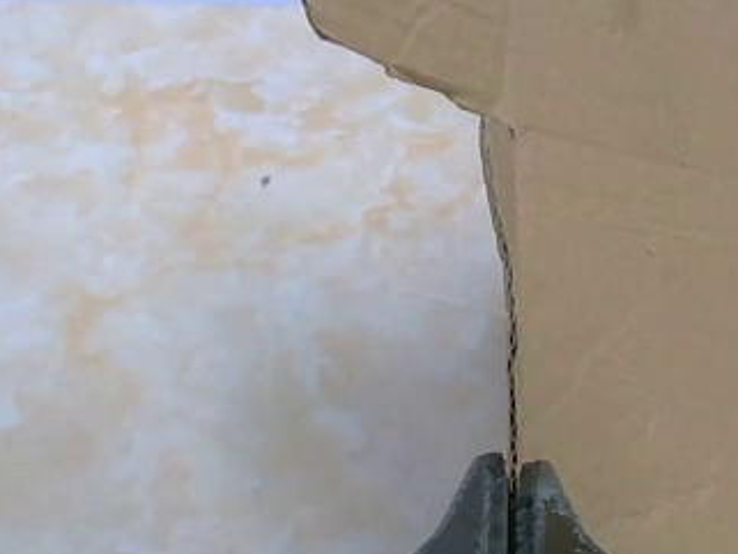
Which is closest to the camera between pixel [258, 357] and pixel [702, 88]?
pixel [702, 88]

How far is it from pixel [702, 88] over to pixel [258, 357] (centimetres)?
23.5 cm

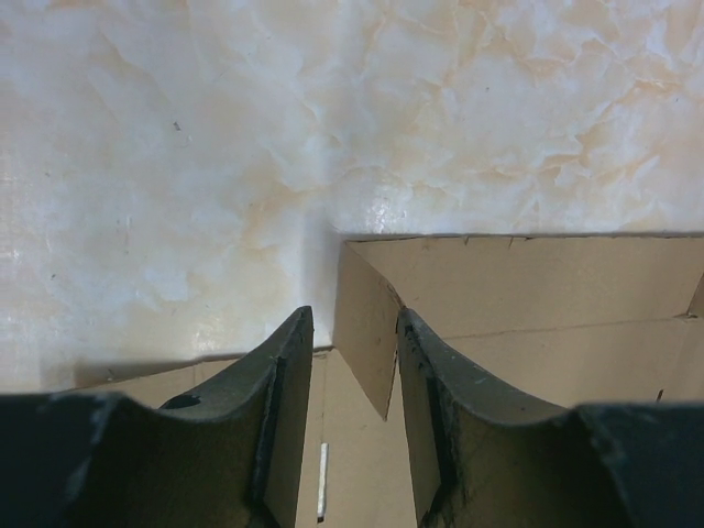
Which is closest to the camera between pixel [586, 260] and pixel [1, 256]?
pixel [1, 256]

How far is it from pixel [514, 327] over to pixel [496, 100] (centimetres)?
12.8 cm

